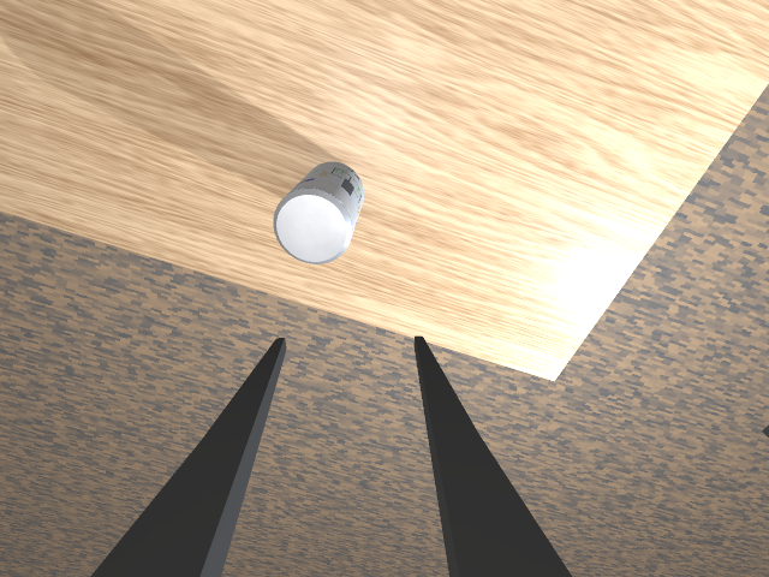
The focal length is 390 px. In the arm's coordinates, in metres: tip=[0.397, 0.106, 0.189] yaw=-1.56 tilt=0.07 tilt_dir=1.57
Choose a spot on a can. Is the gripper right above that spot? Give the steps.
Can: at (320, 214)
Going straight down, the gripper lands at: (381, 186)
Offset right in the picture ≈ -0.044 m
Offset up in the picture ≈ 0.006 m, ignoring height (the point only appears below the landing spot because of the viewpoint)
Picture right, in the arm's axes = (cos(yaw), sin(yaw)) = (cos(-1.56), sin(-1.56)) = (0.011, -1.000)
Picture up, in the arm's axes = (-sin(yaw), cos(yaw)) = (1.000, 0.011)
Move = offset right * picture right + offset up * picture up = -0.044 * (0.011, -1.000) + 0.006 * (1.000, 0.011) = (0.006, 0.044) m
New position = tip + move = (0.397, 0.106) + (0.006, 0.044) = (0.403, 0.150) m
Length of the move = sqrt(0.006^2 + 0.044^2) = 0.044 m
Lined up (within 0.02 m)? 0.044 >= 0.02, so no
